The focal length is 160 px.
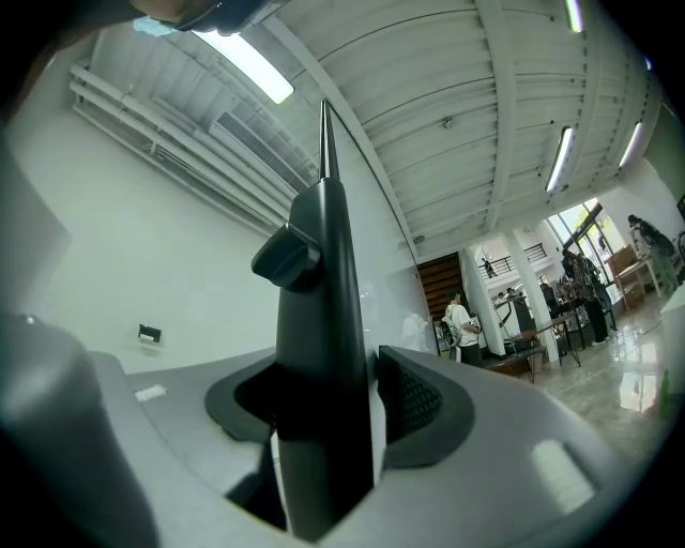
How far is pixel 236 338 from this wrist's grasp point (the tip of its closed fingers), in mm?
1624

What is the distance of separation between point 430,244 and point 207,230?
3545 mm

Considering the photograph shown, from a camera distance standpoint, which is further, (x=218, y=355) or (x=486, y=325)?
(x=486, y=325)

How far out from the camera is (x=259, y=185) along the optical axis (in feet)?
4.868

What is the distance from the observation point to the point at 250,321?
4.844 ft

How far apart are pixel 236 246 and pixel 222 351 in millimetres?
1078

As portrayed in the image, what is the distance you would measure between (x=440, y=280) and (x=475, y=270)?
1069 millimetres

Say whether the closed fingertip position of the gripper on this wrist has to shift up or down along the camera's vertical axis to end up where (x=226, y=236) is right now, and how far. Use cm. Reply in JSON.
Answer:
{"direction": "up", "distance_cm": 42.8}

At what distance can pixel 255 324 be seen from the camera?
150.1 centimetres

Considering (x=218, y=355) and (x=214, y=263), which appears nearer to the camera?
(x=218, y=355)

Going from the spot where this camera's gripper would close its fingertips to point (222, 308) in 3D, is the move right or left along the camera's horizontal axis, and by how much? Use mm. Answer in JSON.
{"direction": "left", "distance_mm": 1083}

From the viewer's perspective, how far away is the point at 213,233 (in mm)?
1391

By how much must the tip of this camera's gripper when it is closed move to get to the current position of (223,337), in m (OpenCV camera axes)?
(-1.033, 0.541, 1.078)

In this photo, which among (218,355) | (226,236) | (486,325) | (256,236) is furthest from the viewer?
(486,325)

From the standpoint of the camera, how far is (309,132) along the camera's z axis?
121.2cm

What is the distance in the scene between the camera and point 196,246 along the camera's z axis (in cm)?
121.1

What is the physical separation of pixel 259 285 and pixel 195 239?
0.821 m

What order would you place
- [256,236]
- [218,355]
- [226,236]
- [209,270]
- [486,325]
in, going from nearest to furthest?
[218,355]
[209,270]
[226,236]
[256,236]
[486,325]

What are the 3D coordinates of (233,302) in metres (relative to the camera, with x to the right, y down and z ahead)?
(-1.040, 0.310, 1.391)

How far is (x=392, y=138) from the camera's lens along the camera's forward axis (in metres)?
1.301

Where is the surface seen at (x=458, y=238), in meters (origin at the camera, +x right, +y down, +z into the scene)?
(2.347, -0.647, 2.772)

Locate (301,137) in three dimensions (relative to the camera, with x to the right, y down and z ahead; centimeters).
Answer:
(-37.2, -125.5, 124.7)

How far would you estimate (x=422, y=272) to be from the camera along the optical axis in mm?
3661

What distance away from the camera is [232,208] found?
1.630 m

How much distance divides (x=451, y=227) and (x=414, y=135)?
1942 mm

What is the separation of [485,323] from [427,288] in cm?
158.8

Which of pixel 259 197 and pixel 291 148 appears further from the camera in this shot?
pixel 259 197
